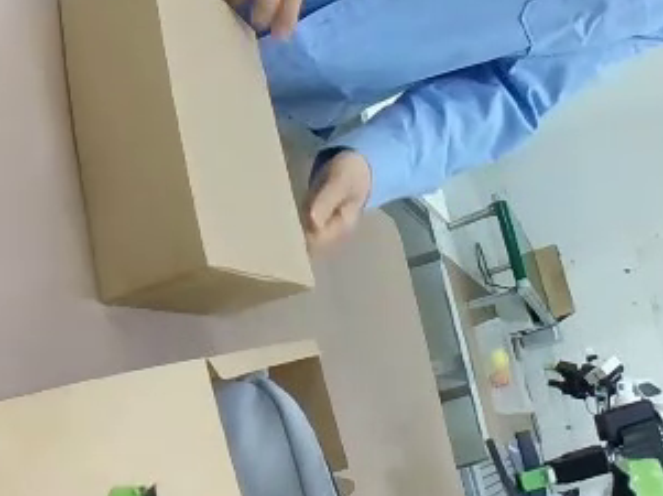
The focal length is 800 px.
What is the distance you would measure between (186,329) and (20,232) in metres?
0.181

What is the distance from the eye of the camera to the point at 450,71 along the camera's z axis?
0.866 meters

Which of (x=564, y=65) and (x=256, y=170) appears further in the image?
(x=564, y=65)

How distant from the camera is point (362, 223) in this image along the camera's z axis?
3.740 feet

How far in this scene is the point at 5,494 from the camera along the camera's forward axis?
0.307 meters

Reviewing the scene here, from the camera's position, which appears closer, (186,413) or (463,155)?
(186,413)

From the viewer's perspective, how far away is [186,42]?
21.29 inches

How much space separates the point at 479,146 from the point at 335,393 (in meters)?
0.316

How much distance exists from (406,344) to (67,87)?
0.745 metres

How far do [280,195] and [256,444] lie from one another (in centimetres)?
20.8

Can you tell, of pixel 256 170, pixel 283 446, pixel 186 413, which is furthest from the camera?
pixel 256 170

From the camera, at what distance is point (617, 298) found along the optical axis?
3462 millimetres

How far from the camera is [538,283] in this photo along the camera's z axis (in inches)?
94.76

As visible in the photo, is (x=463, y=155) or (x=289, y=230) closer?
(x=289, y=230)

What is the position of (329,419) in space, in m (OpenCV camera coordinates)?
(-0.002, 0.132, 0.607)

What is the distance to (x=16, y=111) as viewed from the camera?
1.567 feet

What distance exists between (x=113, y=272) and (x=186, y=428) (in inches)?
5.46

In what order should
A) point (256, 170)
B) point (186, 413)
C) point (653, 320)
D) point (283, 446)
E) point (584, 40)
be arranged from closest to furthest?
point (186, 413) → point (283, 446) → point (256, 170) → point (584, 40) → point (653, 320)

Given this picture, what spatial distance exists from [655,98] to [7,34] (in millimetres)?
3599

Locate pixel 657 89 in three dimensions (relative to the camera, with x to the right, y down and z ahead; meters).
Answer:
(1.532, -0.760, 3.513)

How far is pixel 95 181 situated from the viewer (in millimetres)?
516

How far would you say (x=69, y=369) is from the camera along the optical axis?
455mm

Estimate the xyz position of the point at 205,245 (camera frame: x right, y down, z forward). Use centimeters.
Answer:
(-7.7, -0.2, 48.5)
